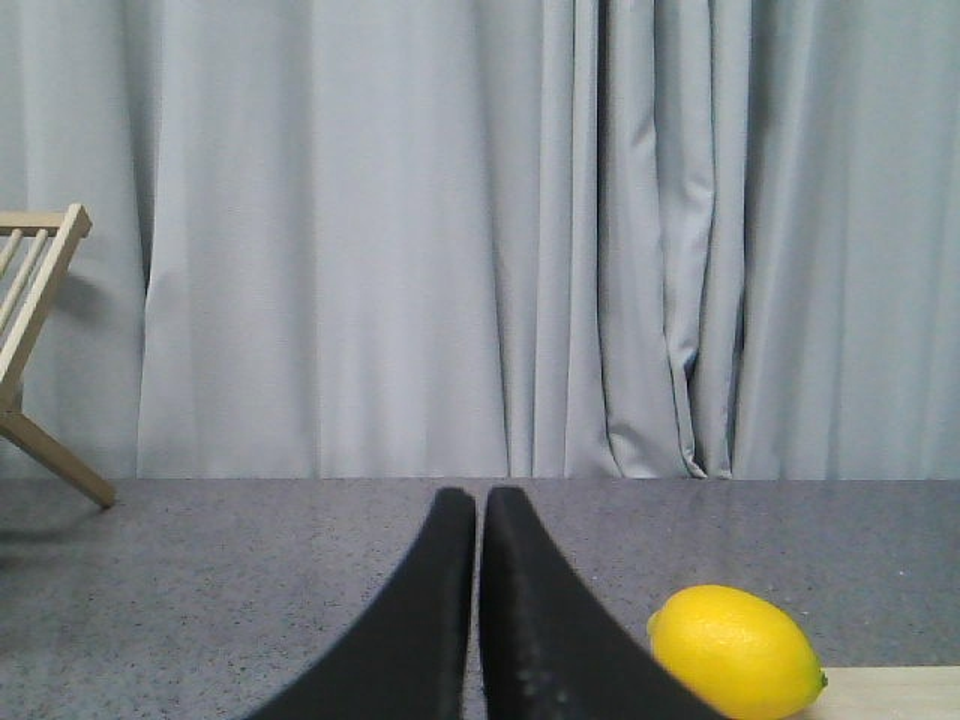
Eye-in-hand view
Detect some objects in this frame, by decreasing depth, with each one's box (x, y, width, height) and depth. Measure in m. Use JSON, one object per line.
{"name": "gray curtain", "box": [0, 0, 960, 478], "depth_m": 0.728}
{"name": "yellow lemon", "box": [646, 585, 180, 135], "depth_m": 0.381}

